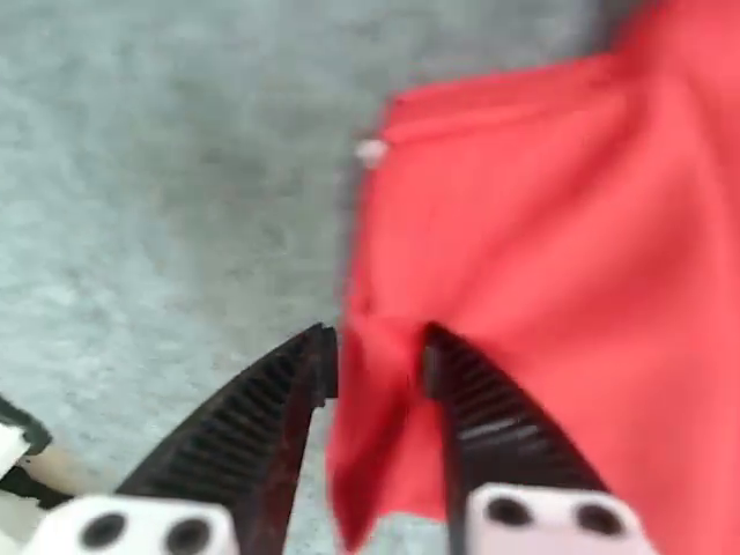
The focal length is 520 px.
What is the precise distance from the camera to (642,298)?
100 mm

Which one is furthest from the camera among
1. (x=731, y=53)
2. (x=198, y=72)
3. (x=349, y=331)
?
(x=349, y=331)

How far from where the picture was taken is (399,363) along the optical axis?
0.385 feet

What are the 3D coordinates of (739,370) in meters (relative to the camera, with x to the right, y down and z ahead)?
(0.073, 0.019, 0.102)

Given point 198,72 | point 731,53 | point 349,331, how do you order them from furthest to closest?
point 349,331 > point 198,72 > point 731,53

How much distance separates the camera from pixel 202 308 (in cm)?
12.8

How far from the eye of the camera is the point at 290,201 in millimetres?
106

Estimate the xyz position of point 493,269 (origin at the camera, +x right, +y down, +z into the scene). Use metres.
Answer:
(0.025, 0.000, 0.102)

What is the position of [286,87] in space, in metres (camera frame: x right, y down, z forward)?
(-0.014, -0.032, 0.093)

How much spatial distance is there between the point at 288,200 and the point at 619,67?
0.06m

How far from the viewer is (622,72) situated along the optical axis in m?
0.08

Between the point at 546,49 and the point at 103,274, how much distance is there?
0.11 metres

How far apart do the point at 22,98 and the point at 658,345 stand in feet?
0.45

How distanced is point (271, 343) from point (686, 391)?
91mm

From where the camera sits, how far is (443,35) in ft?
0.27

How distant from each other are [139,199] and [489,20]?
79 mm

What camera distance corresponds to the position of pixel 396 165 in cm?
9.5

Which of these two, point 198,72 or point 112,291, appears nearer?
point 198,72

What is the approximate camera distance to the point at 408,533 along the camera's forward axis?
161 millimetres

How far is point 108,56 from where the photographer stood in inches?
3.82

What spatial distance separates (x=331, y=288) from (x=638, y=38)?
0.07m

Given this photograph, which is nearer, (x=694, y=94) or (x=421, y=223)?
(x=694, y=94)

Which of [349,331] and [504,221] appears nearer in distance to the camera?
[504,221]
